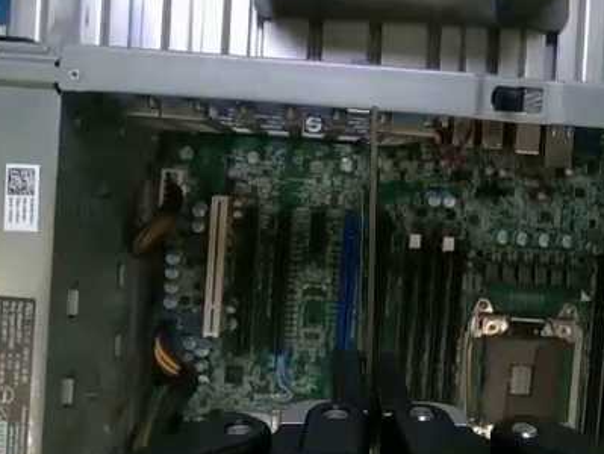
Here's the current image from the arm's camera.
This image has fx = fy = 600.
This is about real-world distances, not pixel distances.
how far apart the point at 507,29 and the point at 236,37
Around 18.0 cm.
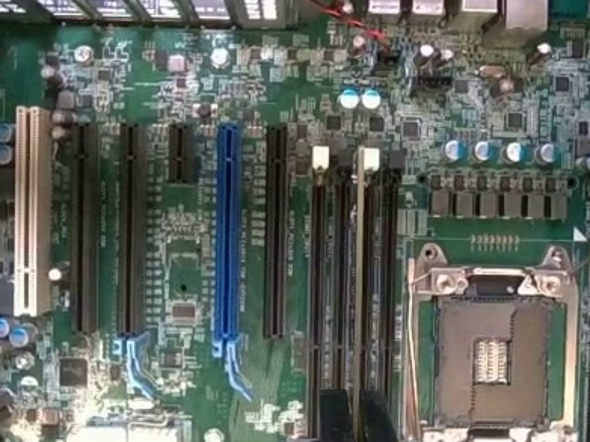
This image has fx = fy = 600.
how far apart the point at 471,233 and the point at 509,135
Around 4.6 cm.
